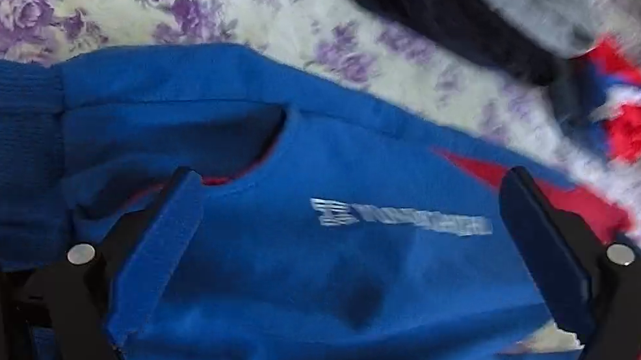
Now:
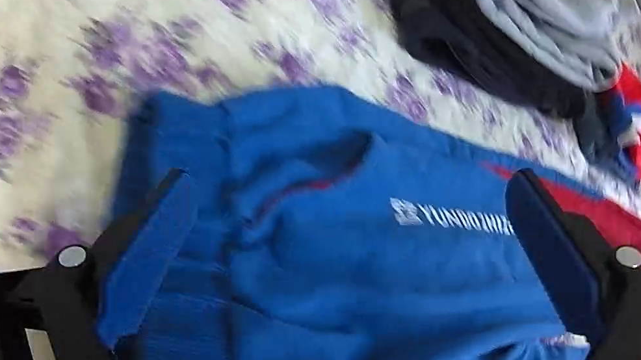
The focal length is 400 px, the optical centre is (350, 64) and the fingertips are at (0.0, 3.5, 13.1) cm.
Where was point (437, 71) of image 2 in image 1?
[388, 24]
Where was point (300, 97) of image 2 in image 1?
[178, 54]
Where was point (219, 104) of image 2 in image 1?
[58, 67]
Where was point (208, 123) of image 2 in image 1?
[40, 93]
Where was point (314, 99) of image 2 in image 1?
[198, 58]
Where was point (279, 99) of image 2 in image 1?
[148, 57]
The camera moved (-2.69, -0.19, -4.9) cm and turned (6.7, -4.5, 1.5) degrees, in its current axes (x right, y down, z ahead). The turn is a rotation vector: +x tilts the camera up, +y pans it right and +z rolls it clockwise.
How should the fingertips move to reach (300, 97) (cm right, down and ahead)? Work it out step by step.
In image 1: (178, 54)
Lens distortion: too large to triangulate
Estimated depth: about 19.0 cm
Right of the camera = (x - centre x) * depth / focal length = (300 - 350) * 19.0 / 400 = -2.4 cm
Down from the camera = (y - centre y) * depth / focal length = (97 - 64) * 19.0 / 400 = 1.6 cm
Offset = (right, down, depth) - fingertips = (-2.4, 1.6, 19.0) - (0.0, 3.5, 13.1) = (-2.4, -1.9, 5.9) cm
Between the fingers? no
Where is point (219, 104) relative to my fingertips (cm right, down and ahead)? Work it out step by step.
In image 1: (58, 67)
Lens distortion: too large to triangulate
Estimated depth: about 16.1 cm
Right of the camera: about -5.5 cm
Down from the camera: about 1.7 cm
Offset = (right, down, depth) - fingertips = (-5.5, 1.7, 16.1) - (0.0, 3.5, 13.1) = (-5.5, -1.8, 3.0) cm
Between the fingers? no
